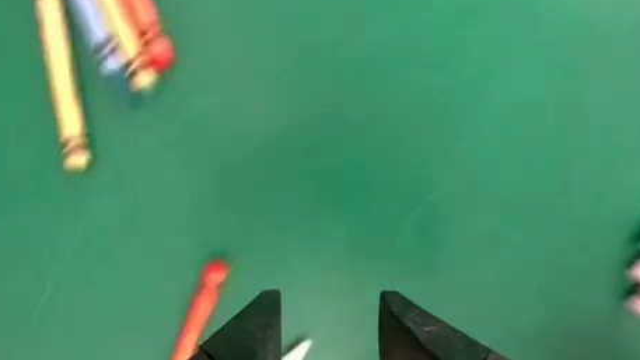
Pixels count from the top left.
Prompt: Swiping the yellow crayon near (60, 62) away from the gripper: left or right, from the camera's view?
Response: Left.

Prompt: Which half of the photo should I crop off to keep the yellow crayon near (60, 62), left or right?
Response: Right.

